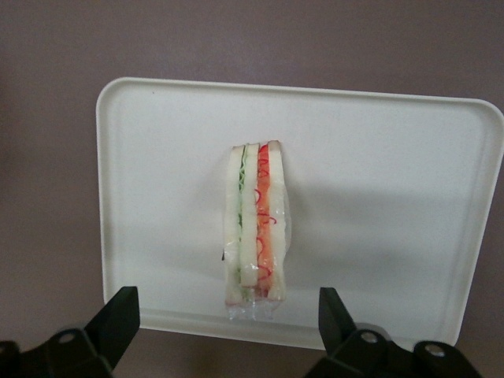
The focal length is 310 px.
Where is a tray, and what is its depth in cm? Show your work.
Pixel: (377, 189)
Endpoints: (100, 205), (484, 229)
Apparent span = sqrt((484 - 100)^2 + (229 - 205)^2) = 385 px
Physical span: about 38.3 cm
Distance = focal length * physical span / apparent span = 310 * 38.3 / 385 = 30.8 cm
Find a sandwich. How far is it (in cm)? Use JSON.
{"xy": [257, 224], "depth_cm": 24.5}
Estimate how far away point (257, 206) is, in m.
0.252
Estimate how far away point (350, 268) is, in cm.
31.4
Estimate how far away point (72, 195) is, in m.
0.326
